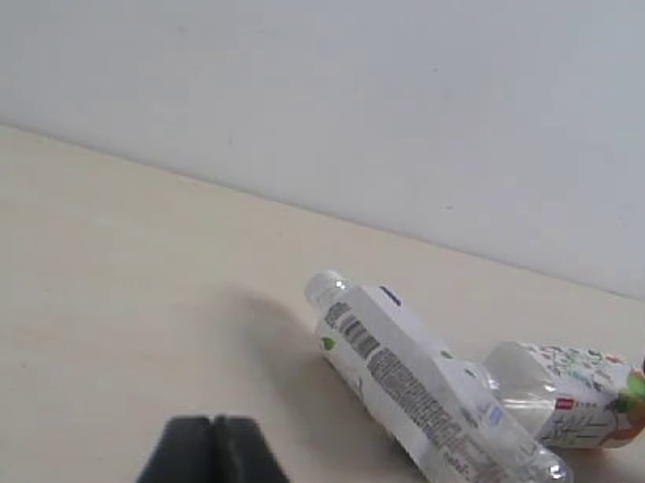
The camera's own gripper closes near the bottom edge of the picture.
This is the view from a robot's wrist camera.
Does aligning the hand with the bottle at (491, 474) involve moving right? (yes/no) yes
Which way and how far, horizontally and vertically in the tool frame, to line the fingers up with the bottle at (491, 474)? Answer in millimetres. 145 millimetres to the right; 173 millimetres down
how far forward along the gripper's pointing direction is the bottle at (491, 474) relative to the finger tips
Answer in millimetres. 244 millimetres
